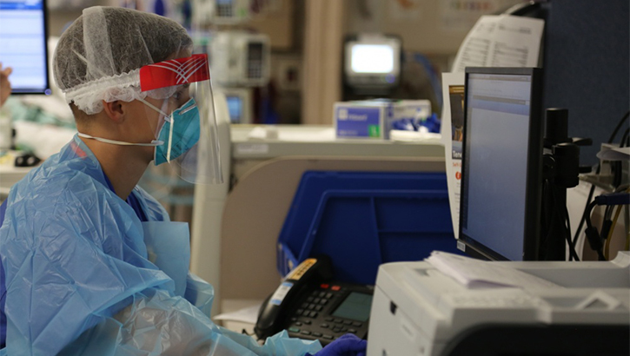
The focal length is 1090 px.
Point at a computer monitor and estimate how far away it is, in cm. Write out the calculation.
Position in the image: (501, 163)
Endpoints: (500, 259), (503, 68)
Apparent span = √((503 - 500)² + (259 - 68)²) = 191 px
True span ≈ 30.9 cm
Distance from the camera = focal length × true span / apparent span = 1090 × 30.9 / 191 = 176.3 cm
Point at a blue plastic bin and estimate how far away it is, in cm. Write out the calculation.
Position in the image: (366, 221)
Endpoints: (281, 232), (449, 211)
Apparent span = √((449 - 281)² + (232 - 211)²) = 169 px
True span ≈ 36.7 cm
Distance from the camera = focal length × true span / apparent span = 1090 × 36.7 / 169 = 236.7 cm
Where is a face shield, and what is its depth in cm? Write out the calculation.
Position in the image: (182, 116)
Endpoints: (169, 61), (198, 182)
Apparent span = √((198 - 169)² + (182 - 61)²) = 124 px
True span ≈ 23.5 cm
Distance from the camera = focal length × true span / apparent span = 1090 × 23.5 / 124 = 206.6 cm
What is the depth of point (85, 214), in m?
1.821
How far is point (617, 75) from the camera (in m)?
2.174
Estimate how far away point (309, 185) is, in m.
2.355
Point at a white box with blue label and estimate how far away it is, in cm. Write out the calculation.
Position in the image: (375, 116)
Endpoints: (334, 123), (430, 108)
Apparent span = √((430 - 334)² + (123 - 108)²) = 97 px
True span ≈ 22.4 cm
Distance from the camera = focal length × true span / apparent span = 1090 × 22.4 / 97 = 251.7 cm
